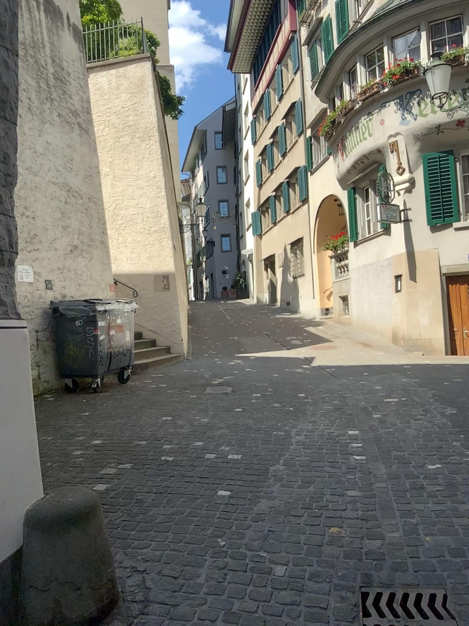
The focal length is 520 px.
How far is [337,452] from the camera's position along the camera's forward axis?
421 cm

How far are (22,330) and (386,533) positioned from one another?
2.12 meters

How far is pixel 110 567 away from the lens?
2172 millimetres

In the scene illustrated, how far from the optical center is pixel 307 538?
2764mm

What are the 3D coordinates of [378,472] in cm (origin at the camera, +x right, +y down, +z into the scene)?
(102, 114, 371)

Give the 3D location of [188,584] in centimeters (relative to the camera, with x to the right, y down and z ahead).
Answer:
(-21, 123, 234)

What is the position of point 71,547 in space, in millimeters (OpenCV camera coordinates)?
(-654, 939, 2070)

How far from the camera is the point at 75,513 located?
6.93 ft

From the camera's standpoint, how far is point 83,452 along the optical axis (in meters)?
4.34

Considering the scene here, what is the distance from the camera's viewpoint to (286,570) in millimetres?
2455

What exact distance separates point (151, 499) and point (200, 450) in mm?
1079

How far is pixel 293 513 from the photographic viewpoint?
3.07m

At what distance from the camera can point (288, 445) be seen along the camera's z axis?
448 centimetres

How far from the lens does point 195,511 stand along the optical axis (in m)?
3.13

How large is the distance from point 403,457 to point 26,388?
9.65 ft
